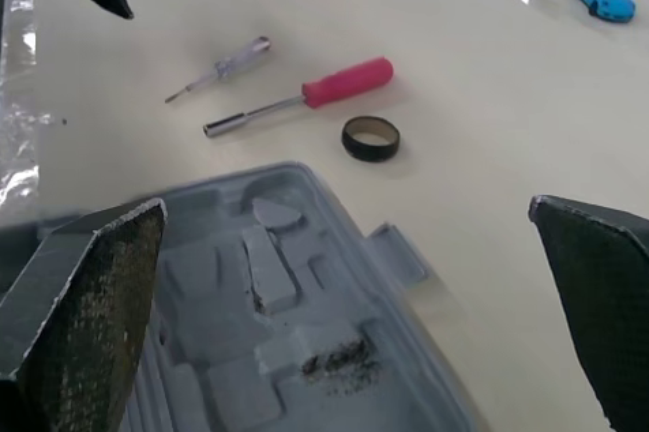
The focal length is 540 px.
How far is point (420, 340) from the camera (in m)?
0.25
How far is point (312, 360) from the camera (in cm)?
24.2
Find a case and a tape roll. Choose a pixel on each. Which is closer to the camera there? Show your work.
Case: at (270, 360), depth: about 24.3 cm
Tape roll: at (371, 138), depth: about 39.6 cm
Depths: 24.3 < 39.6
Answer: case
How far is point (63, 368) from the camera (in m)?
0.06
